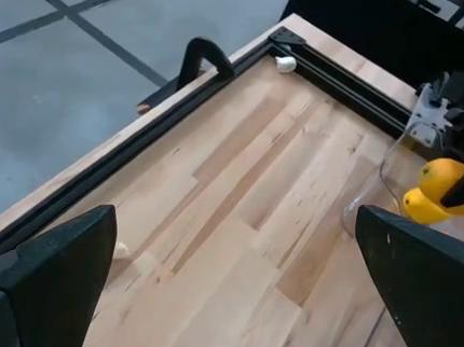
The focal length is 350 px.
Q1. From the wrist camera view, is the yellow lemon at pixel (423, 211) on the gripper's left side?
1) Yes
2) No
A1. 2)

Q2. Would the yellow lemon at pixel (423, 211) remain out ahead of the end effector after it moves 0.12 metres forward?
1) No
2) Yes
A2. 2)

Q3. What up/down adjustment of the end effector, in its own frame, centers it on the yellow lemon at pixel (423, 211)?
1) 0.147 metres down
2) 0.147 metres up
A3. 1)

